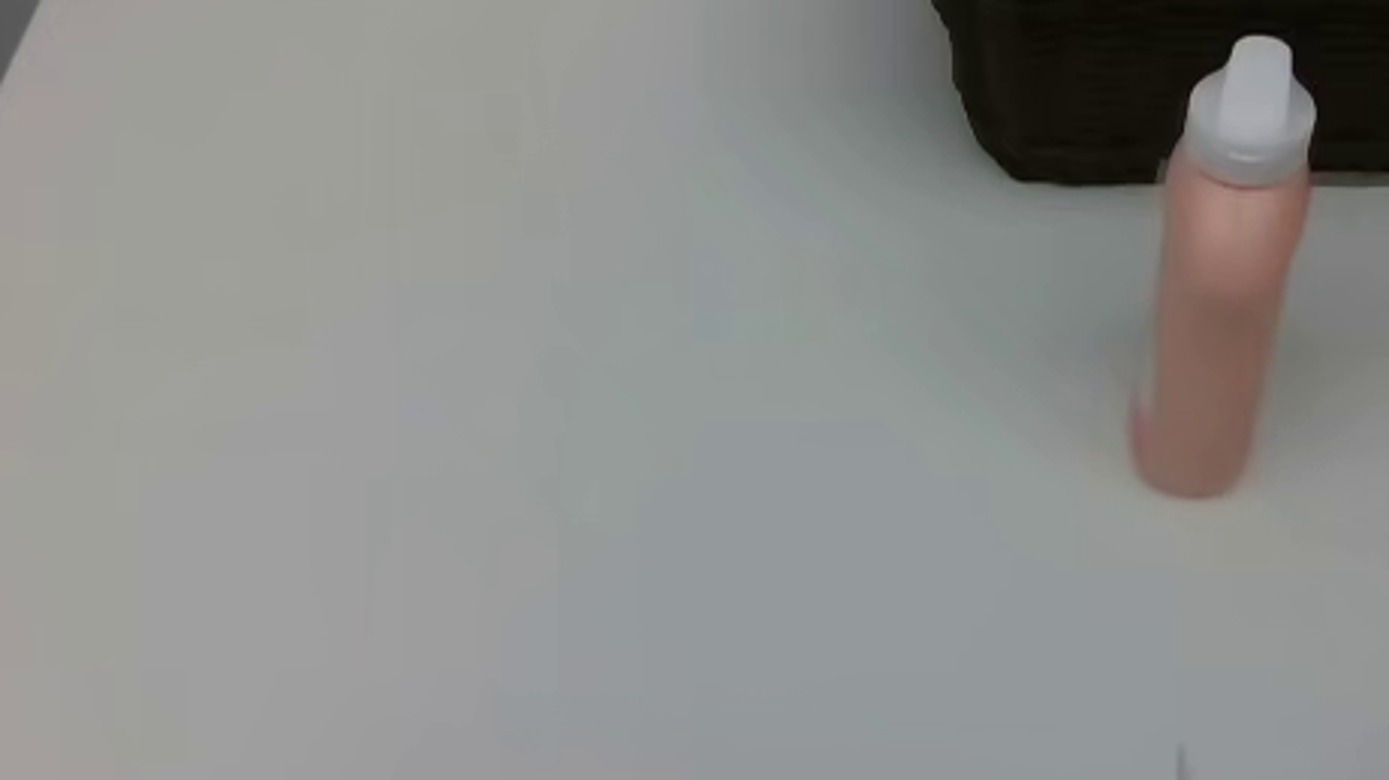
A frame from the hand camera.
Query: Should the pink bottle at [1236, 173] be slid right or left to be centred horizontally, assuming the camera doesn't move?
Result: Left
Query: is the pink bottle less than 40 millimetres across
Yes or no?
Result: Yes
